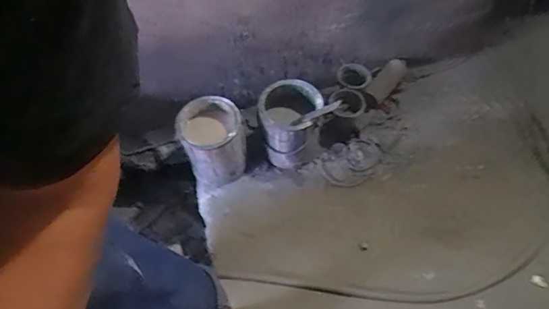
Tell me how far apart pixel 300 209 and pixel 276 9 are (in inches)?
22.57

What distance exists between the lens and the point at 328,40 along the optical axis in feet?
4.224

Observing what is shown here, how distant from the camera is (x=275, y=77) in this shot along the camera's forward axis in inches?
54.94

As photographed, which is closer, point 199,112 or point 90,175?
point 90,175

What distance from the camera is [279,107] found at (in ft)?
4.210

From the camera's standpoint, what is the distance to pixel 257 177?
4.510ft

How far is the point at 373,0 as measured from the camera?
3.622 feet

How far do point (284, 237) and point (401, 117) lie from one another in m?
0.552

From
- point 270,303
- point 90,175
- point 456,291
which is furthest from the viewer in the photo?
point 270,303

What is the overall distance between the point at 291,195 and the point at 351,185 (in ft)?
0.612

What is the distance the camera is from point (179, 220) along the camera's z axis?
5.023 ft

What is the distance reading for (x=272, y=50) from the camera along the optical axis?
1.307 m

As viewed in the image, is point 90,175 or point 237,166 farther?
point 237,166

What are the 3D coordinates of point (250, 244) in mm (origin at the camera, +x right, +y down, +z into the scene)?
(-67, 254, 1230)

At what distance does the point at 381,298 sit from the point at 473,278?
0.268 m

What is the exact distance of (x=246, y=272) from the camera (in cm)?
119.6

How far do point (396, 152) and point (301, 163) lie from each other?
33.6 cm

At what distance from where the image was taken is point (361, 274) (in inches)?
48.70

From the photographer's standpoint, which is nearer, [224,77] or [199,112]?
[199,112]

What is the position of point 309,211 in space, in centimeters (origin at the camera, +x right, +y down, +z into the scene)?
(10.6, 17.0, 130.2)

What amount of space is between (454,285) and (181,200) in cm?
89.8

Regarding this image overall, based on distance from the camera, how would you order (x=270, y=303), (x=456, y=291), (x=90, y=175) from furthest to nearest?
(x=270, y=303) → (x=456, y=291) → (x=90, y=175)

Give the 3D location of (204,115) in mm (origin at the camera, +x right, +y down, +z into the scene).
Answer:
(-203, -113, 1255)
